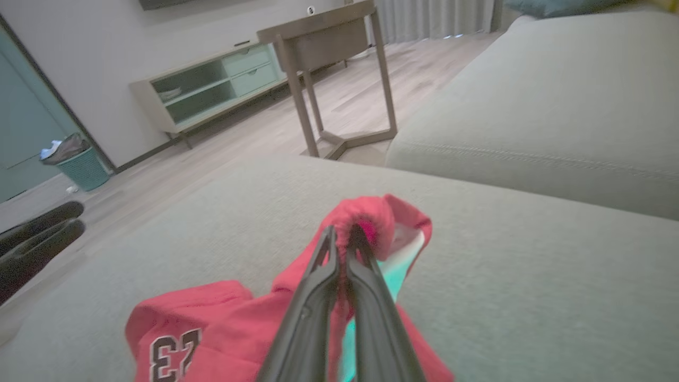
The range from the camera to the point at [579, 328] is 15 cm.
The range from the camera to the point at [303, 199] is 35 cm.
The range from the camera to the point at [94, 322] is 27 cm.
The range from the camera to the point at [360, 263] is 9 cm.
The range from the camera to the point at [498, 61] is 66 cm.
The range from the camera to the point at [223, 16] is 208 cm.
The point at [536, 120] appears at a camera distance of 40 cm.
